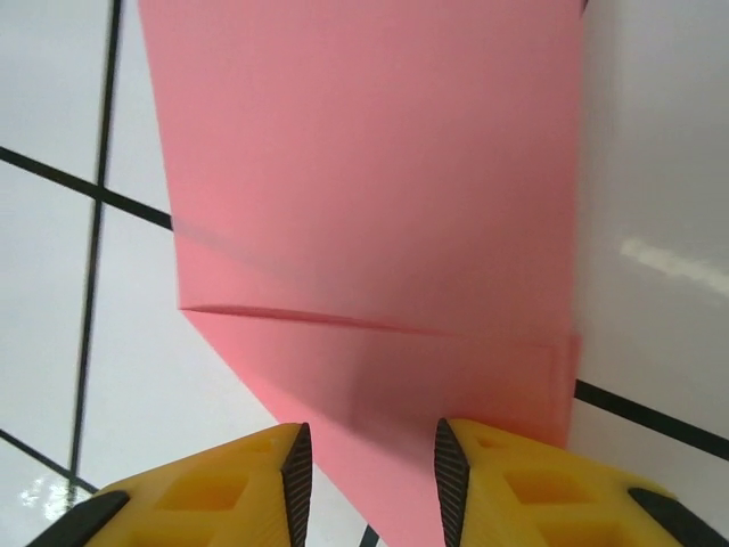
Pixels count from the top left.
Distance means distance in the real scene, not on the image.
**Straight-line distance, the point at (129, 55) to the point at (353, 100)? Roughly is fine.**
6 cm.

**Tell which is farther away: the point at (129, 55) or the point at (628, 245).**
The point at (129, 55).

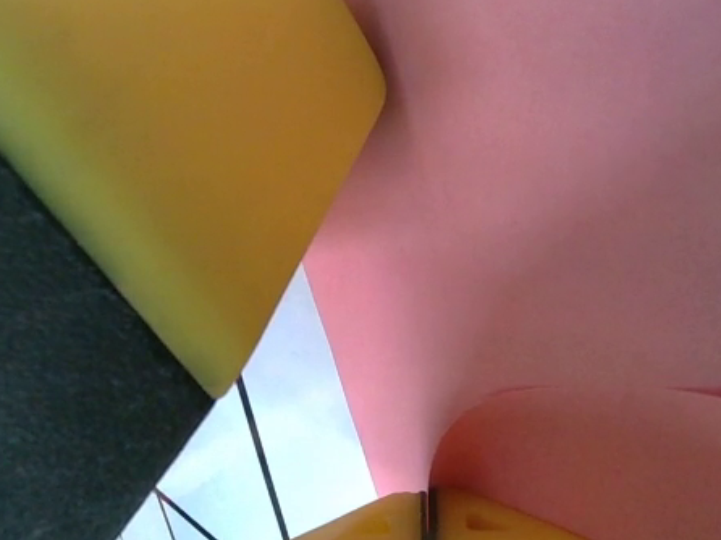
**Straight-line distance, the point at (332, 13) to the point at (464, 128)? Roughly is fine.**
2 cm.

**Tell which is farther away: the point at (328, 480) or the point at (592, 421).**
The point at (328, 480).

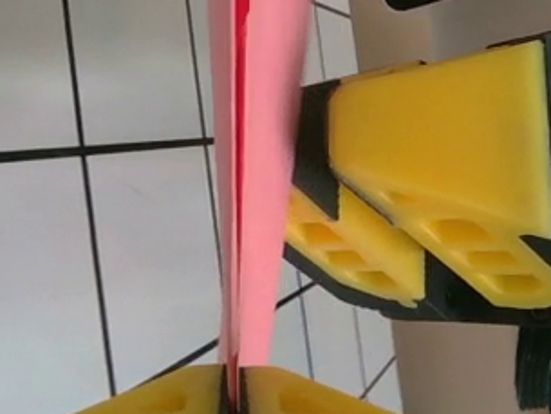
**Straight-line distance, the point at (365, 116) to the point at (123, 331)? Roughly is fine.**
20 cm.

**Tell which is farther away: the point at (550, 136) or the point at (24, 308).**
The point at (24, 308).

